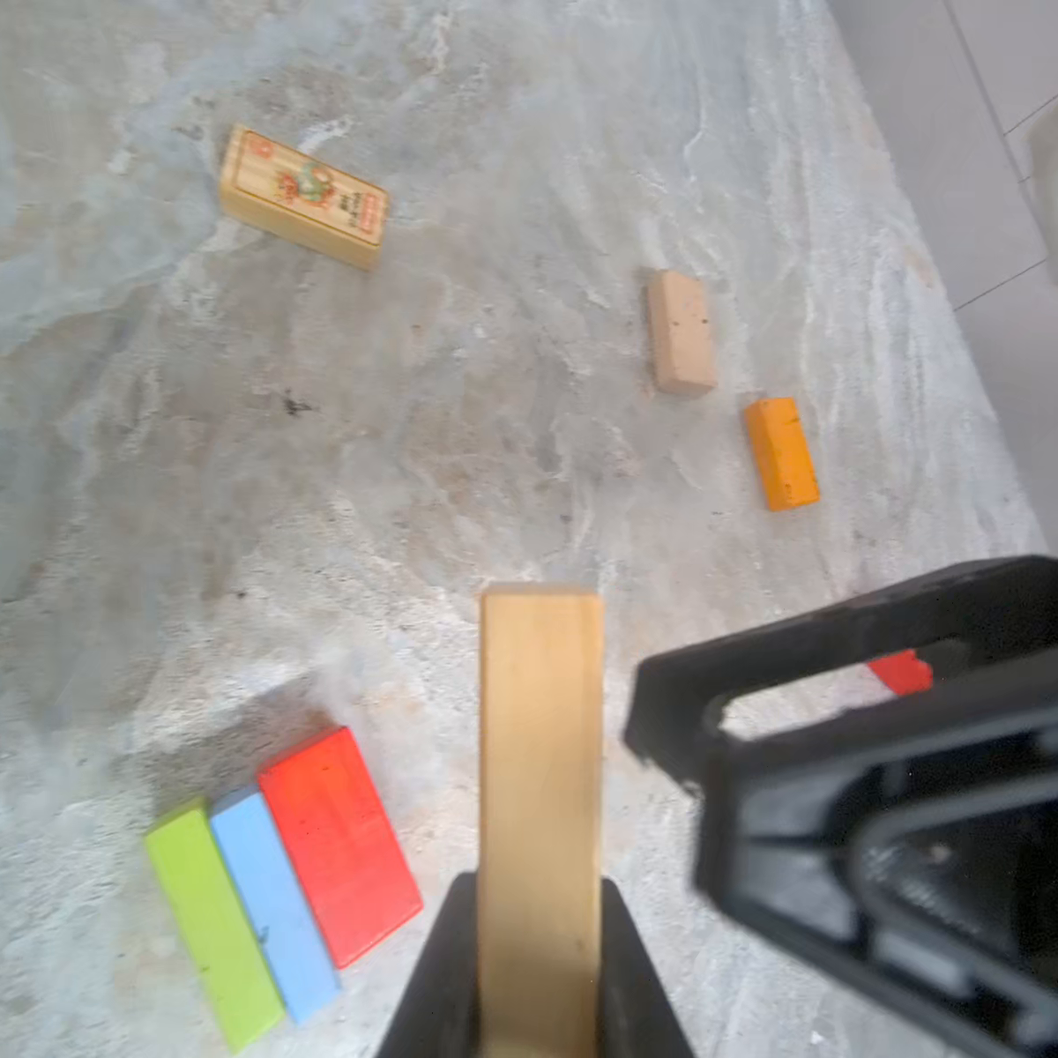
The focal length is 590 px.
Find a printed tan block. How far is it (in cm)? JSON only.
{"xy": [307, 198], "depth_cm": 23.3}
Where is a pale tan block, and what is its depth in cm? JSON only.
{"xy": [681, 331], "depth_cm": 31.1}
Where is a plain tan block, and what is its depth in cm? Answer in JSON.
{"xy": [540, 780], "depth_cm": 6.9}
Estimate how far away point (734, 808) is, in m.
0.064
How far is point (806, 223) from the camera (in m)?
0.406
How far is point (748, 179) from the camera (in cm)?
38.6
